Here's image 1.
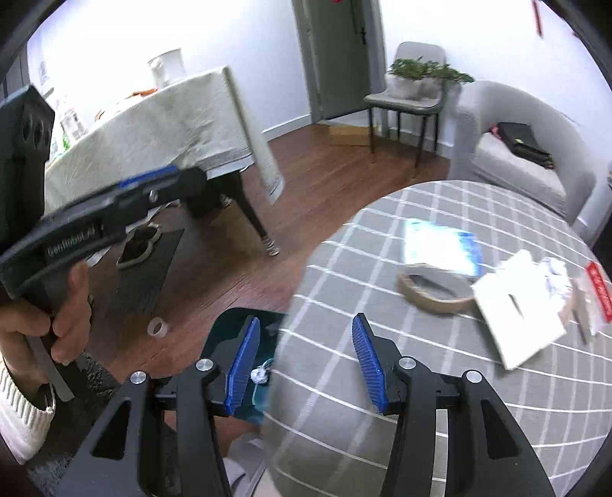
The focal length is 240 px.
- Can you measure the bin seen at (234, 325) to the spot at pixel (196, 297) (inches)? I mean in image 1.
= 18.1
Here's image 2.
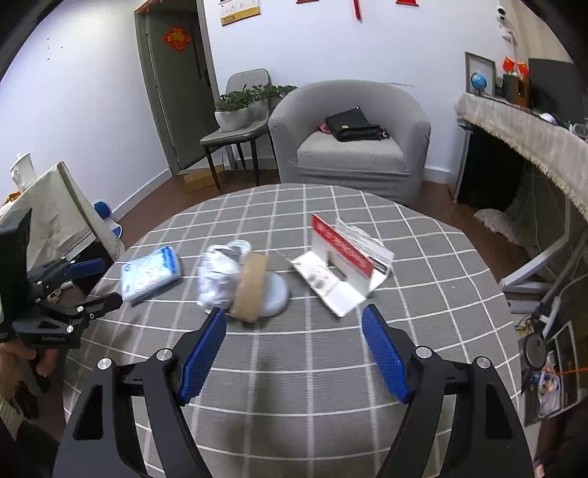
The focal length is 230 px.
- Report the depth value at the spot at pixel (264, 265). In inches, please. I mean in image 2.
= 7.1
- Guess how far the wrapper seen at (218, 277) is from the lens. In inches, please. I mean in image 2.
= 6.2
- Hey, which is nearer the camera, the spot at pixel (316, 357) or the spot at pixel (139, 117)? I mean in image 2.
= spot at pixel (316, 357)
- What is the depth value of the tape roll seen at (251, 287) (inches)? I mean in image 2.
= 6.6
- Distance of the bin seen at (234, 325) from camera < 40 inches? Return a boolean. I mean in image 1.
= True
